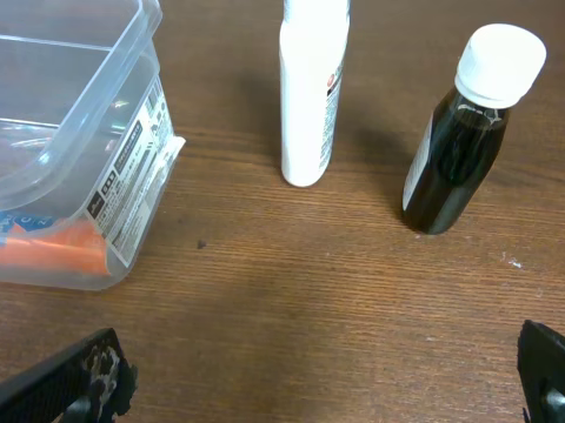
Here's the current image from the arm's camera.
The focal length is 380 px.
<question>If the white bottle near x=306, y=45 were nudged slightly rightward in the image, would it get farther sideways from the white cap near x=503, y=58?</question>
<answer>no</answer>
<question>Should a rope on the orange tube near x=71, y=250 be pulled rightwards to centre it in the frame?</question>
<answer>yes</answer>
<question>Would it be a mistake to describe the orange tube as being to the right of the white bottle near x=306, y=45 in this photo?</question>
<answer>yes</answer>
<question>To move the white cap near x=503, y=58 away from the middle of the image, do I slide it left or right?</question>
<answer>right</answer>
